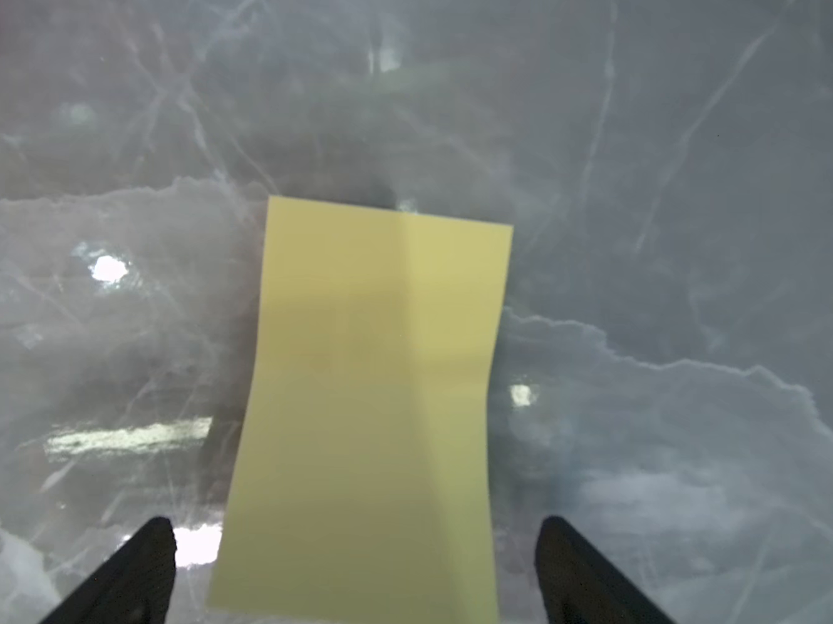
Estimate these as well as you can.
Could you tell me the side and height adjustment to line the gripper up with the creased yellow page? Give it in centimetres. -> Pointing the fingers straight at the creased yellow page calls for a shift of 0.1 centimeters right and 2.6 centimeters up.
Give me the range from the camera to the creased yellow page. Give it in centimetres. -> In this image, the depth of the creased yellow page is roughly 9.1 centimeters.
